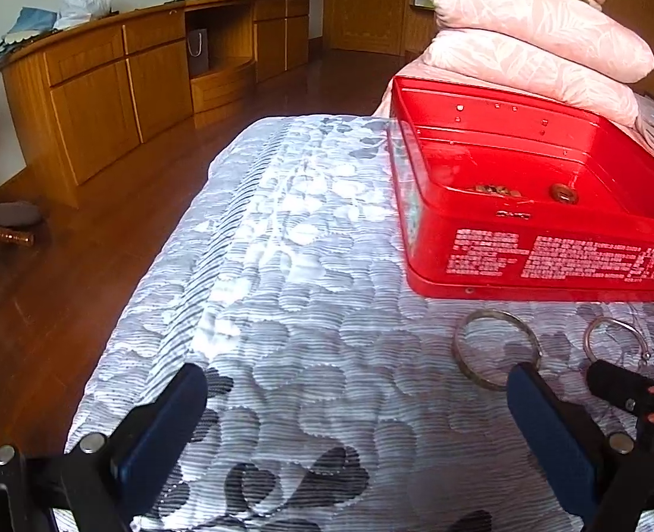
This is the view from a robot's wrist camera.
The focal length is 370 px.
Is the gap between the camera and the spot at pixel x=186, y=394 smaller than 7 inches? Yes.
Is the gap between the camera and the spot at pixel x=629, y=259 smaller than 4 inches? No.
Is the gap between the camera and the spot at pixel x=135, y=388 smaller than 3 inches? No.
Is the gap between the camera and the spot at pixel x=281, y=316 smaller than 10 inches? Yes.
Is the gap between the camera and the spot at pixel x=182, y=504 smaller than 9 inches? Yes.
